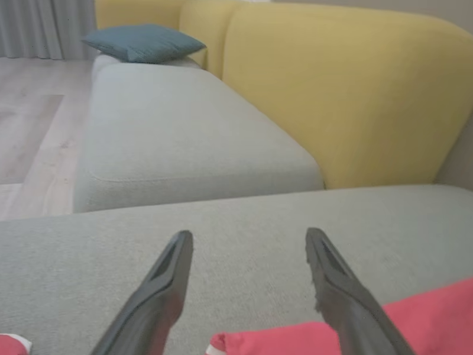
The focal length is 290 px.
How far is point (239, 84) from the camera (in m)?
1.29
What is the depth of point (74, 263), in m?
0.31
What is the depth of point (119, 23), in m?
2.30
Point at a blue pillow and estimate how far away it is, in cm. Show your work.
Position in the image: (142, 41)
Endpoints: (82, 40), (205, 46)
Size in the image = √((205 - 82)² + (46 - 40)²) = 123 px
Real size ≈ 66.2 cm
Distance = focal length · real size / size in the image = 290 · 66.2 / 123 = 156.1 cm
